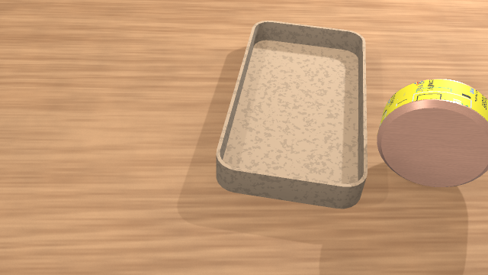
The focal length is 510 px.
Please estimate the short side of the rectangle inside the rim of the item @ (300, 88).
11.0 cm
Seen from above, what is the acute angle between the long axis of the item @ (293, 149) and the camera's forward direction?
7°
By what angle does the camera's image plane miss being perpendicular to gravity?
47°
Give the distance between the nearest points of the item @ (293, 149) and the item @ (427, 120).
0.8 cm
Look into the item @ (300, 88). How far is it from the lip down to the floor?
2.2 cm
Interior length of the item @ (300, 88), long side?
21.4 cm
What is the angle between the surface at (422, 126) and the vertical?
0°
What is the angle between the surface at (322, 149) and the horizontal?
0°
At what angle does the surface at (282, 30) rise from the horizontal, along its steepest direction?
90°
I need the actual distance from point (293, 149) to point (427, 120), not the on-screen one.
11.3 cm
